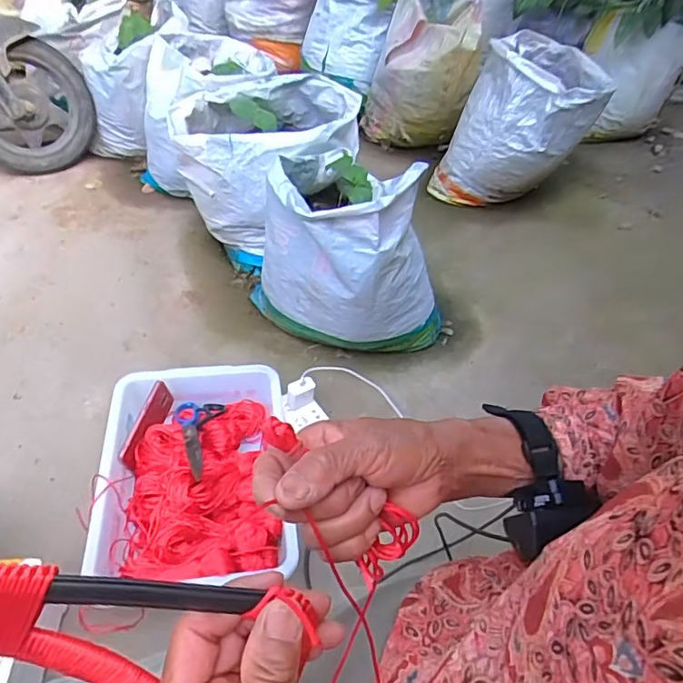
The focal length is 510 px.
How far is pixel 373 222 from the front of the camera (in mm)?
919

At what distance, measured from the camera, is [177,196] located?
1.613 metres

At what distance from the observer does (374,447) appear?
0.974 ft

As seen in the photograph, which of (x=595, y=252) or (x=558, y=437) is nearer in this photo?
(x=558, y=437)

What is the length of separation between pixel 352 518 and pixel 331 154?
1.014 m

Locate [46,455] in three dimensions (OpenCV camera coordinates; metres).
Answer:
(-0.549, 0.212, 0.958)

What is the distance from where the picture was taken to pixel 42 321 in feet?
3.912

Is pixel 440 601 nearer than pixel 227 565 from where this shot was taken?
Yes

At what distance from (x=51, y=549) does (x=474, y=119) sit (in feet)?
5.098

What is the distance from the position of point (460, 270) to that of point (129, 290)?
2.932ft

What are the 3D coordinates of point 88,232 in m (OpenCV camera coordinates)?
(-0.733, -0.317, 1.489)

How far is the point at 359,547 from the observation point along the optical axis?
30.3 centimetres

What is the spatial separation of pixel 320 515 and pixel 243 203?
108.0 cm

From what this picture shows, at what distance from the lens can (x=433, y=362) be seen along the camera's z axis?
1197 mm

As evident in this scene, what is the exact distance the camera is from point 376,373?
1.142m

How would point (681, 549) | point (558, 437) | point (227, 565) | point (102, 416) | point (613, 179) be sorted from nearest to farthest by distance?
point (681, 549)
point (558, 437)
point (227, 565)
point (102, 416)
point (613, 179)

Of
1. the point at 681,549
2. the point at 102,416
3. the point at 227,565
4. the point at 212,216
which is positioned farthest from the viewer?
the point at 212,216

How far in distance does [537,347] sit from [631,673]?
1174 mm

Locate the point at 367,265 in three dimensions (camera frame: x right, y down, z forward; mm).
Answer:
(48, -142, 961)

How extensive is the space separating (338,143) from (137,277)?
0.624 meters

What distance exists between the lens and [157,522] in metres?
0.787

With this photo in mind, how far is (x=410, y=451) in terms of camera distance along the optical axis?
31.0 centimetres

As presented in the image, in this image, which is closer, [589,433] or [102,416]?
[589,433]
